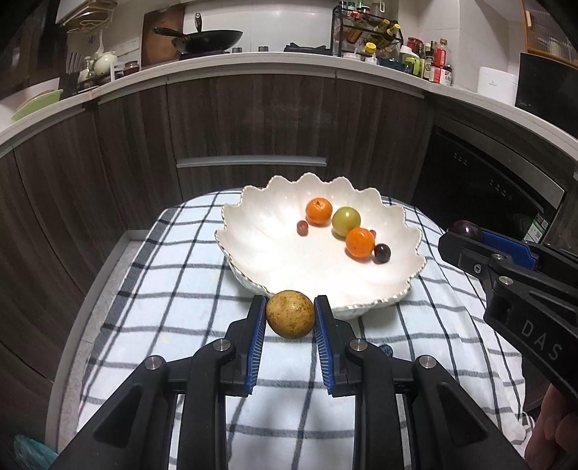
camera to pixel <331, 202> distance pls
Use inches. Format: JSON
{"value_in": 16.3}
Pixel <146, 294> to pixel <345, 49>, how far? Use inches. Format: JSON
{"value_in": 46.8}
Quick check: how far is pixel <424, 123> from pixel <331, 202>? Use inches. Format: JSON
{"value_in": 26.6}
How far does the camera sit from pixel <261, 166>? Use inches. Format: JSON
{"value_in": 33.1}
